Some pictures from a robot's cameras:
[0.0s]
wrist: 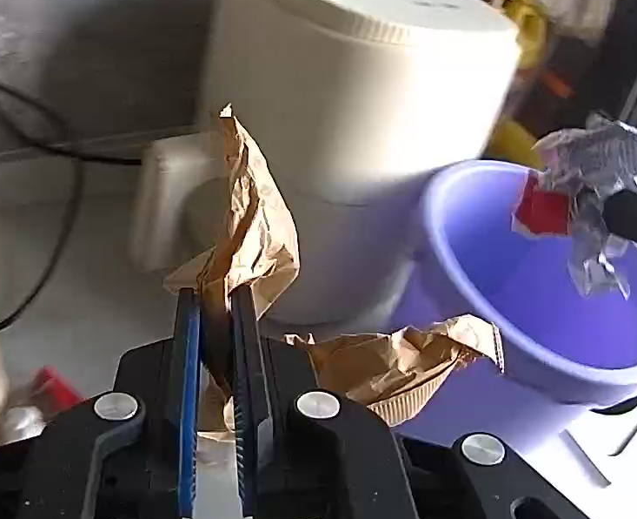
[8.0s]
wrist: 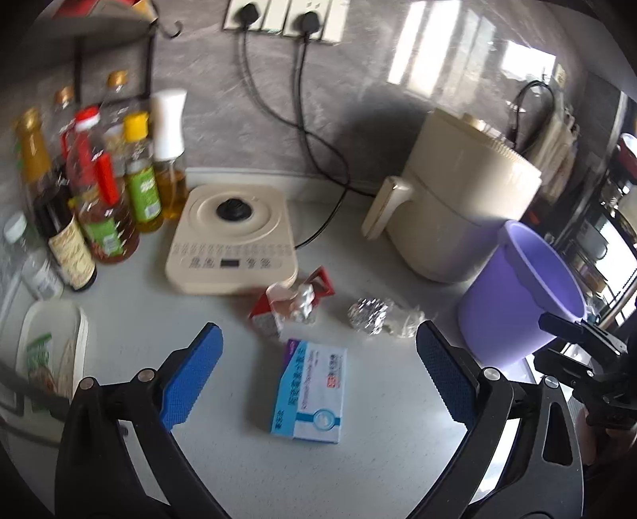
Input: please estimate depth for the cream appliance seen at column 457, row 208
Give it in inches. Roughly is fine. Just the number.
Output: 12
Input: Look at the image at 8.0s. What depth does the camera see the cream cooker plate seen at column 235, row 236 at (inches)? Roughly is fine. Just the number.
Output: 13
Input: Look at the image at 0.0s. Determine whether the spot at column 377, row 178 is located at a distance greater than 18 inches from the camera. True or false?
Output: False
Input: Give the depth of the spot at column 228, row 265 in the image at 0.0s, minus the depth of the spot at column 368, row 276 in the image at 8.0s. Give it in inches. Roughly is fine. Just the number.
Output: -10
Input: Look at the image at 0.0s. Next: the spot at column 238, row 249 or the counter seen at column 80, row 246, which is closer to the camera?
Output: spot at column 238, row 249
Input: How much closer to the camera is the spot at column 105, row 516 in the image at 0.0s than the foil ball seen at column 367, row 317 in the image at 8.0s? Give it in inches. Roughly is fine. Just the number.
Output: 8
